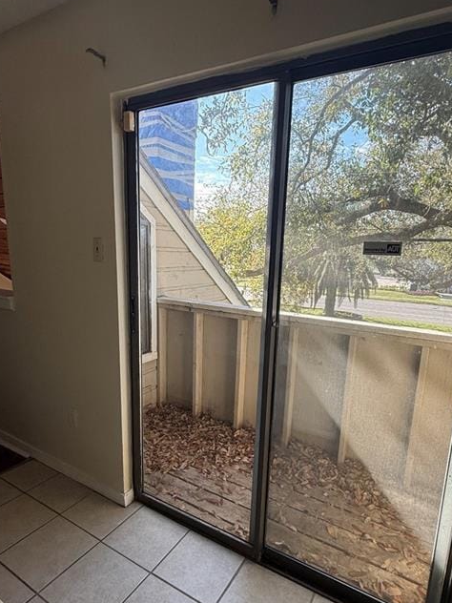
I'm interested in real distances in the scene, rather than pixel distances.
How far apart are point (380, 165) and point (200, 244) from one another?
1.09m

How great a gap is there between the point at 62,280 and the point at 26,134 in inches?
30.9

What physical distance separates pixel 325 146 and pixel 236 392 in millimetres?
1678

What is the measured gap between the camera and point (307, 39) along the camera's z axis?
1.19 meters

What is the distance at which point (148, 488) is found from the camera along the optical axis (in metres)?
2.02

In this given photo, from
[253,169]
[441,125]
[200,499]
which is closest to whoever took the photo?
[441,125]

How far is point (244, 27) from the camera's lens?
1.28 metres

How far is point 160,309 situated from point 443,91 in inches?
73.5

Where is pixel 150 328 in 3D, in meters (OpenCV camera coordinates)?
(-0.51, 0.19, 2.41)

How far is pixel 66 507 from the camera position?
1910mm

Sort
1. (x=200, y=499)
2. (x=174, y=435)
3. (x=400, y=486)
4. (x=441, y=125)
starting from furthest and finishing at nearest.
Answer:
(x=174, y=435) > (x=200, y=499) > (x=400, y=486) > (x=441, y=125)

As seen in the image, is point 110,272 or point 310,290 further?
point 110,272

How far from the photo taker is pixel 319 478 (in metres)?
1.51

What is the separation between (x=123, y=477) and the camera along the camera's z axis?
1920mm

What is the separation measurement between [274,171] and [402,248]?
0.55 metres

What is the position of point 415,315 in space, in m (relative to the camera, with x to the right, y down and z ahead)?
(0.66, 0.05, 1.23)

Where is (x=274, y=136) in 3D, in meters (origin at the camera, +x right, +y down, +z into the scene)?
(0.18, -0.62, 1.38)

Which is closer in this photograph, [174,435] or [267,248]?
[267,248]

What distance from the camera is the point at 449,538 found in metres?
1.22

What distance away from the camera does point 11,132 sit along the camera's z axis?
200cm

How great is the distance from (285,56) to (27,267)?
174 centimetres

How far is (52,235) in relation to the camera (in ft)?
6.37

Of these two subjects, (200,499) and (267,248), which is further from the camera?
(200,499)
